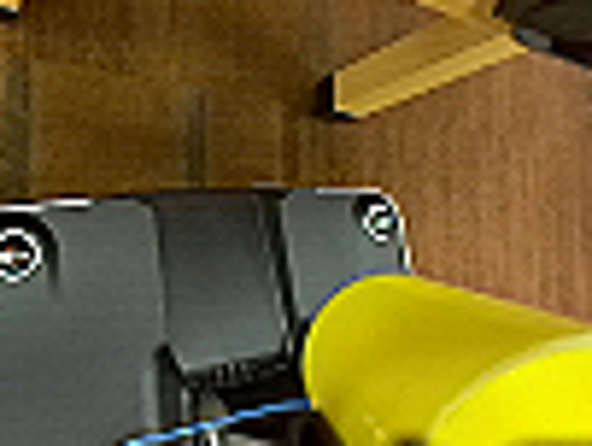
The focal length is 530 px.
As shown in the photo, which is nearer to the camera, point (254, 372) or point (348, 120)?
point (254, 372)

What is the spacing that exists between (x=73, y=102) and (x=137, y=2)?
235 mm

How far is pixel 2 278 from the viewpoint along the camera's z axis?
573mm

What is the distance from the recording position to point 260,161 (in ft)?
3.596

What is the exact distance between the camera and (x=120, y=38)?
940 millimetres

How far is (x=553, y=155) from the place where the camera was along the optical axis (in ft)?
5.355

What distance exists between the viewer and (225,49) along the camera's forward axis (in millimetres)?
1061

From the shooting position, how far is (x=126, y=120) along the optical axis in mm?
941

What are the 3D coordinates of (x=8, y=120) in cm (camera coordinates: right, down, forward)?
(-47.6, -17.0, 83.0)

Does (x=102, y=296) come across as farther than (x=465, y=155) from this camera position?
No

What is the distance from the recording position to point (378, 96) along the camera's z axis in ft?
3.421

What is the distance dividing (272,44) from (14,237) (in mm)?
728

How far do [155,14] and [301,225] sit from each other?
0.522 metres

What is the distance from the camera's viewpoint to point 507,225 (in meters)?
1.503

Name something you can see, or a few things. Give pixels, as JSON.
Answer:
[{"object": "yellow bowl", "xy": [507, 384]}]

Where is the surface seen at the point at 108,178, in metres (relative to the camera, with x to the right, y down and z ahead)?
(-0.336, -0.079, 0.918)

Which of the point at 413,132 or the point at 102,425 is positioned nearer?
the point at 102,425

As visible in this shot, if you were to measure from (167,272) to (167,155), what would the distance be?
34.2 centimetres
